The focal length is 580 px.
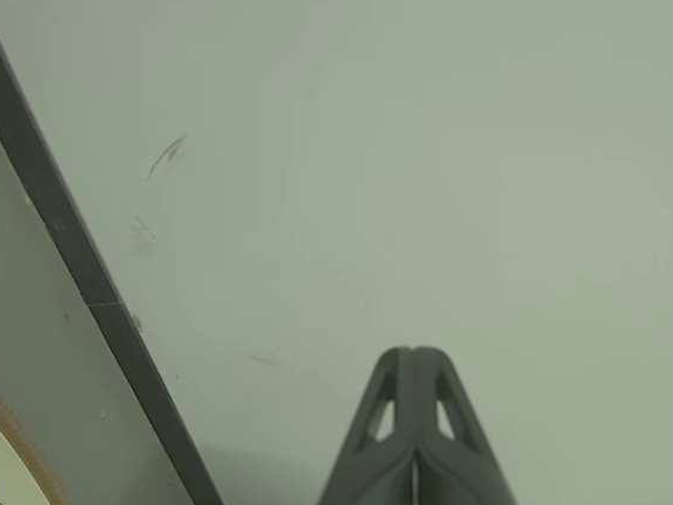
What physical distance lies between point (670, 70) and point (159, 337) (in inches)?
24.97

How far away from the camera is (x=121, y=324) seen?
29.57 inches

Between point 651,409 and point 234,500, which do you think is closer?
point 651,409

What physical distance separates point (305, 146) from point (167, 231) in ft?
0.639

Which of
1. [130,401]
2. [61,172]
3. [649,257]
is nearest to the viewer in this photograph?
[649,257]

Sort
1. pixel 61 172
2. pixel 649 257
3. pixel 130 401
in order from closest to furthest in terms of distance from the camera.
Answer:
pixel 649 257 → pixel 61 172 → pixel 130 401

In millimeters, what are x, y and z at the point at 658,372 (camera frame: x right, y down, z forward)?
(355, 133, 596)

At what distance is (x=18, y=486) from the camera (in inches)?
17.58

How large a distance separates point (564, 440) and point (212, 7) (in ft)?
1.943

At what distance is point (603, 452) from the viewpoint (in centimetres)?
63.9

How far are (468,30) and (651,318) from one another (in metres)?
0.347

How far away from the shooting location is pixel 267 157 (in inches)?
23.32

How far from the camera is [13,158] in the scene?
64.5 centimetres

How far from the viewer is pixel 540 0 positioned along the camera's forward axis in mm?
462

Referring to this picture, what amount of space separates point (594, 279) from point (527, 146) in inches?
6.26

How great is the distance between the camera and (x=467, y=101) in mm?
516

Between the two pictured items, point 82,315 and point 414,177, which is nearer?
point 414,177

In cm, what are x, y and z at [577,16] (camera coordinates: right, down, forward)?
(19.6, -19.4, 46.0)

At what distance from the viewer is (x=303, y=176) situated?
59.4 centimetres

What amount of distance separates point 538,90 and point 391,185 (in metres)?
0.163

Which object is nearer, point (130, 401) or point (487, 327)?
point (487, 327)

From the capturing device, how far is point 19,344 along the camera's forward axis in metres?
0.629

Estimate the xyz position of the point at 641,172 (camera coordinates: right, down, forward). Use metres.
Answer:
(0.280, -0.075, 0.506)
